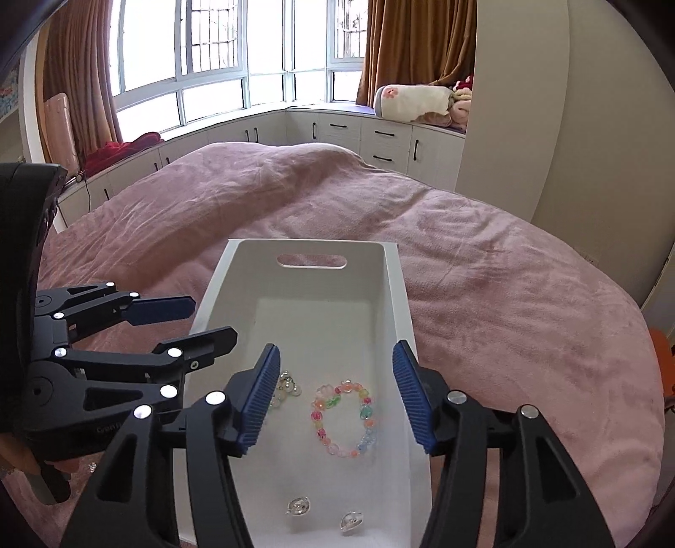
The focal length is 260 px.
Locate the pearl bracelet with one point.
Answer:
(287,390)

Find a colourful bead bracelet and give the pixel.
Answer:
(344,417)

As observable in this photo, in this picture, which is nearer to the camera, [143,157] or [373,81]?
[143,157]

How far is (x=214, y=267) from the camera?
355 mm

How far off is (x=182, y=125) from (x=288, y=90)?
123.3cm

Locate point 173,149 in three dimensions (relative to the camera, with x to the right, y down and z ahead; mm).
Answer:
(-995, -796, 1190)

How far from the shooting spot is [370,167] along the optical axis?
69.5 centimetres

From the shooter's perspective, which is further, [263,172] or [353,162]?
[353,162]

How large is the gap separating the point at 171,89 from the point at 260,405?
2379 millimetres

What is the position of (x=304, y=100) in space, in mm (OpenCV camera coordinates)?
(-337, -1838, 2181)

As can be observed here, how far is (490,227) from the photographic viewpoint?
0.475m

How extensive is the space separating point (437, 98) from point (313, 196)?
1.129 m

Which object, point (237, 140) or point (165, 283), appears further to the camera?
point (237, 140)

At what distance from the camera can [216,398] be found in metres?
0.073

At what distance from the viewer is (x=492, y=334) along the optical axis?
0.946 ft

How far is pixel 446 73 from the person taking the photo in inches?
46.52

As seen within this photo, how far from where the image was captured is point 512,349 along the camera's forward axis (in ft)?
0.879

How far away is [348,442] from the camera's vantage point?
216 mm

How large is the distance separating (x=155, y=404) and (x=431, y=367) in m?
0.266
